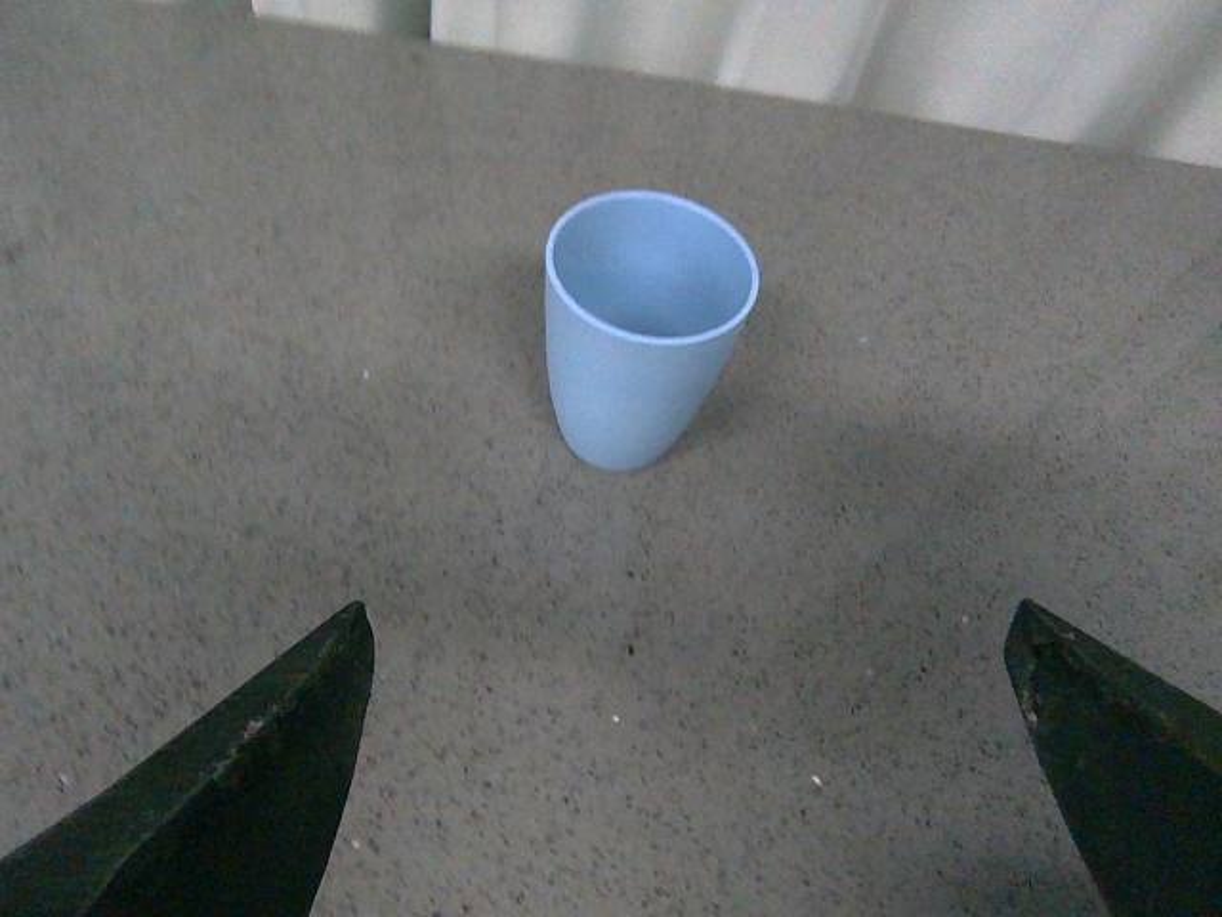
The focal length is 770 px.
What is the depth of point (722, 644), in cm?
31.0
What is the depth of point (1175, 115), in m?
0.545
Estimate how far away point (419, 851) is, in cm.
25.8
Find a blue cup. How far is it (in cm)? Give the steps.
Position in the image: (652, 276)
Opposite edges: (653, 191), (653, 459)
Apparent size = 459 - 191 = 268 px
Physical size: about 11.1 cm
Depth = focal length * physical size / apparent size = 770 * 11.1 / 268 = 31.9 cm
